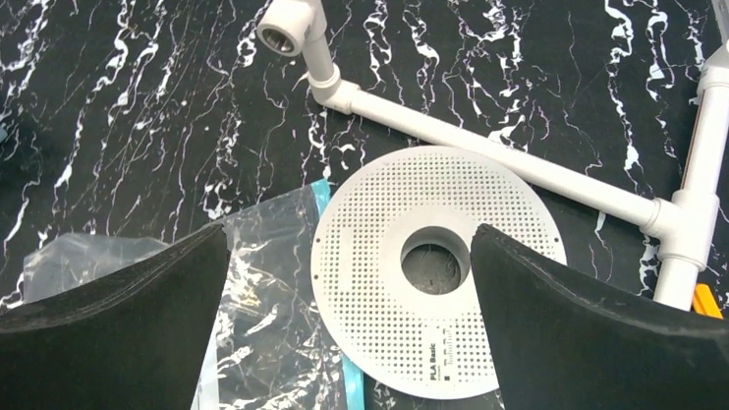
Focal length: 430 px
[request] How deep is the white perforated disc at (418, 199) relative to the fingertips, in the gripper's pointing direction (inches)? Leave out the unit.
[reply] 5.3
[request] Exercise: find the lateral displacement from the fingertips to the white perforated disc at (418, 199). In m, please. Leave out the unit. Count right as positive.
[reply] 0.058
